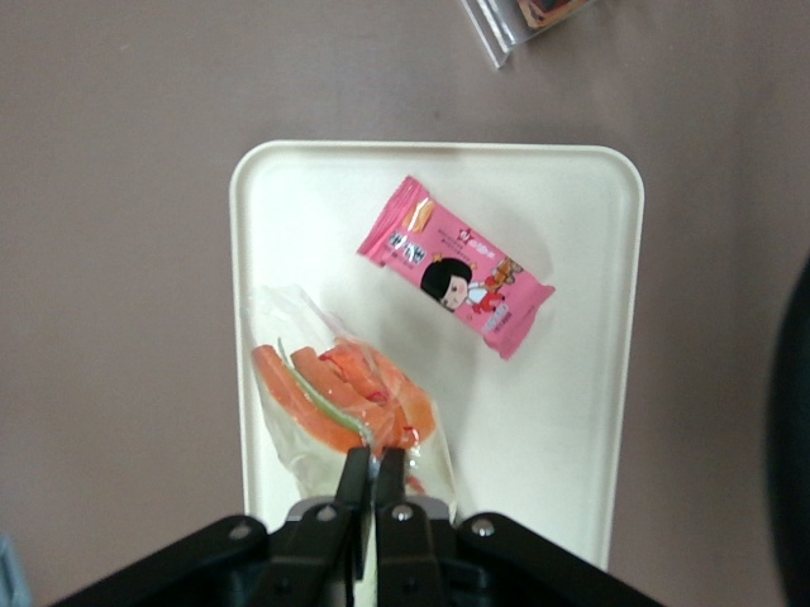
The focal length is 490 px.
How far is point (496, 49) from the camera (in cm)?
30.9
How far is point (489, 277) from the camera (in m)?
0.30
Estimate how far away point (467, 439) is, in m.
0.36
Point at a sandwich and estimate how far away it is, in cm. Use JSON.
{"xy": [343, 410], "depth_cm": 16.4}
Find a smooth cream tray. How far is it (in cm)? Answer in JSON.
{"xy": [557, 419], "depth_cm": 35.1}
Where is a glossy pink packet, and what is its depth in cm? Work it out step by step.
Position in the image: (456, 268)
Edge pixels: (383, 212), (532, 322)
Span in the image = √((532 − 383)² + (322 − 212)²) = 185 px
Actual span ≈ 12.0 cm
Distance from the camera = focal length × actual span ÷ span in the image = 490 × 12.0 ÷ 185 = 31.8 cm
